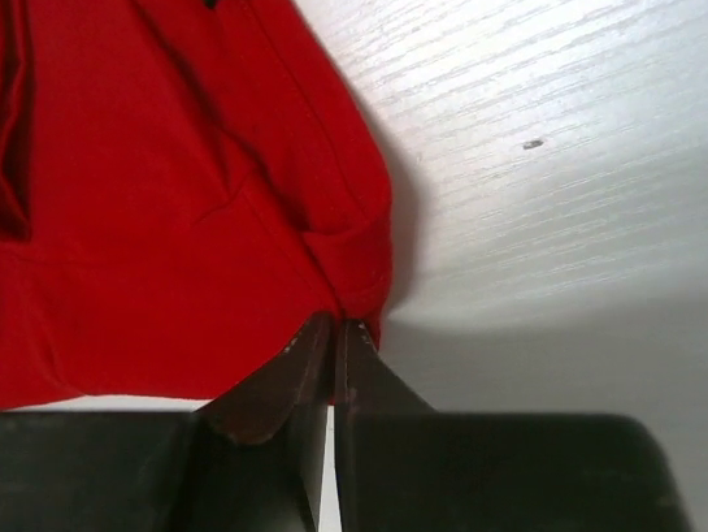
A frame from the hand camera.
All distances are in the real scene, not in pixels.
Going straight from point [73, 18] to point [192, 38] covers 5.4 cm.
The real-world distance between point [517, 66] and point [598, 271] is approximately 5.0 cm.
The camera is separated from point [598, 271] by 11.6 cm.
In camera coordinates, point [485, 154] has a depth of 12.3 cm.
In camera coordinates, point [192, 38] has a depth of 15.2 cm.
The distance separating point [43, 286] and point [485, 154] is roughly 19.5 cm.
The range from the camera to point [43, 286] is 21.9 cm.
